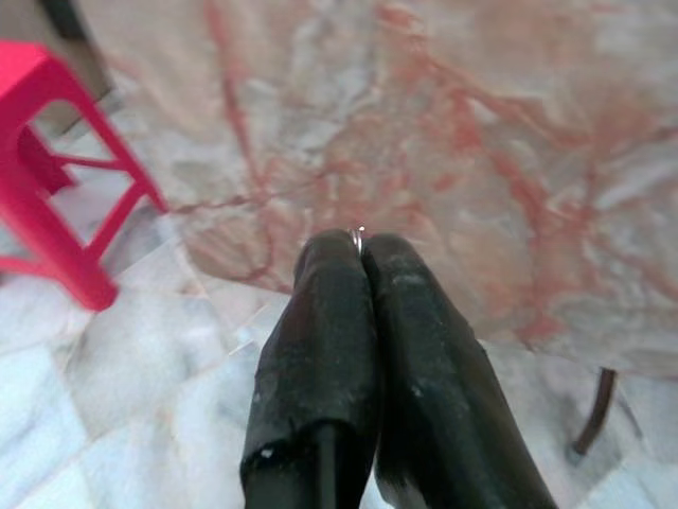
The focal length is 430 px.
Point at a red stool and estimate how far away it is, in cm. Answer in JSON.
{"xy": [36, 80], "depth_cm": 77.5}
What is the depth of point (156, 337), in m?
0.870
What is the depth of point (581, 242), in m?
0.383
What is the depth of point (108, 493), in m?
0.717
